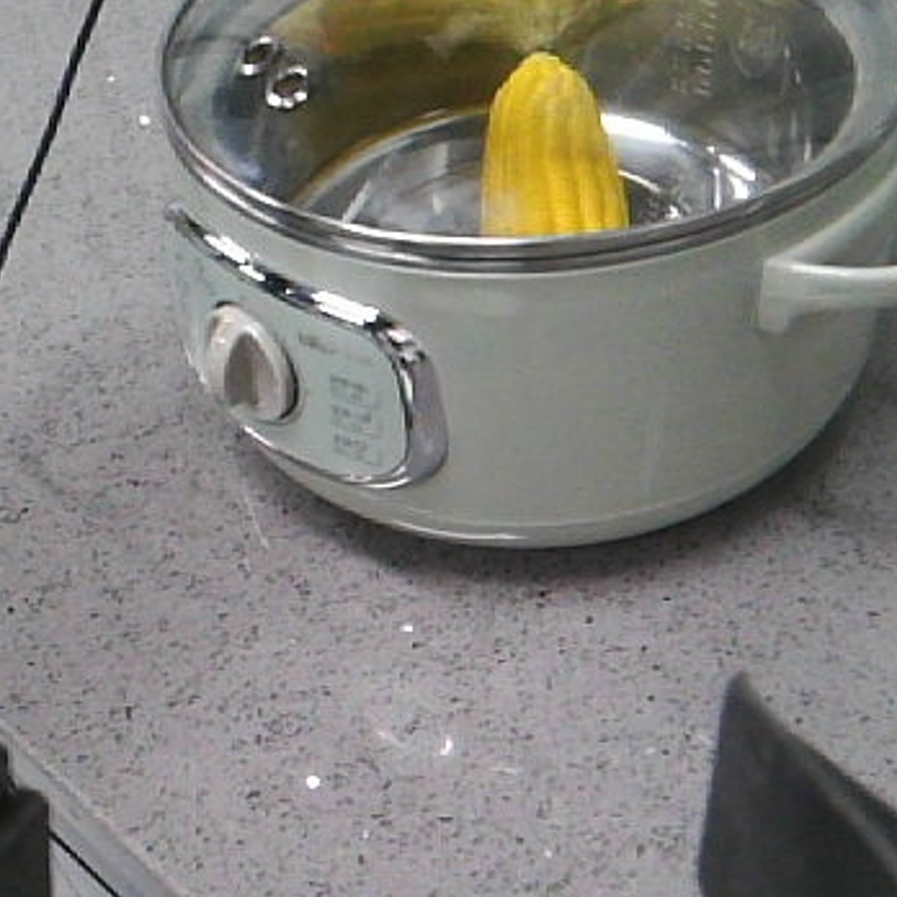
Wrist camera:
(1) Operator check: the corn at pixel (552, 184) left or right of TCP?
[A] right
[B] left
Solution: [A]
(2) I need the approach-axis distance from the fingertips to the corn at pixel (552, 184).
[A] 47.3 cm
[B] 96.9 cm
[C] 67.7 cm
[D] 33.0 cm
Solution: [D]
